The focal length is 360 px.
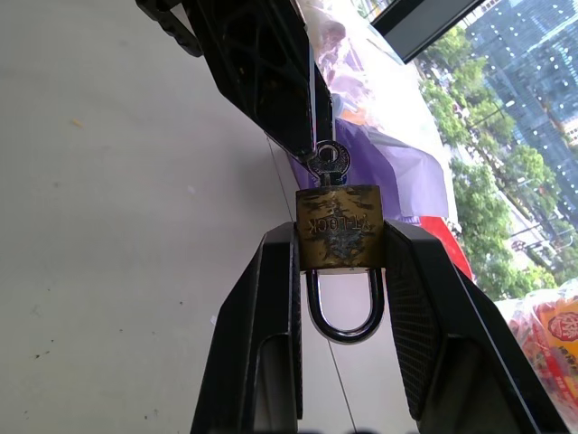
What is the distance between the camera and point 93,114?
0.230 metres

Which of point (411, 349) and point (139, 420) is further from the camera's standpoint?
point (139, 420)

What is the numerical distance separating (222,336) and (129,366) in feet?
0.475

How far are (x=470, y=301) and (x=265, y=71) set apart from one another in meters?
0.076

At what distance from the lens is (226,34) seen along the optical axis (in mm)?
97

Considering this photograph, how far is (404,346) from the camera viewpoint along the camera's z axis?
2.98 inches

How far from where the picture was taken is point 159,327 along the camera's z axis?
197 millimetres

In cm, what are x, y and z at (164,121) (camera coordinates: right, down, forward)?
(-9.2, -7.3, 27.1)

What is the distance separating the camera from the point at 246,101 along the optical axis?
4.04 inches

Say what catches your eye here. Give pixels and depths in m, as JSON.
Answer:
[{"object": "brass padlock", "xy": [338, 228], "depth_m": 0.094}, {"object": "key", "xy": [330, 161], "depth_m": 0.107}]

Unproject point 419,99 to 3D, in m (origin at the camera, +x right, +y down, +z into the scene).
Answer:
(0.176, -0.154, 0.464)

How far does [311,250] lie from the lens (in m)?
0.093

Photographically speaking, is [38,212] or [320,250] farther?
[38,212]

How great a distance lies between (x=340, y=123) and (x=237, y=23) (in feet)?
0.692

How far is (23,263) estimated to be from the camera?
16.5 cm

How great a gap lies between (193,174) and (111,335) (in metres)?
0.130

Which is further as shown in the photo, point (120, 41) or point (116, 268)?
point (120, 41)

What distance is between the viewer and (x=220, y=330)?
0.062m
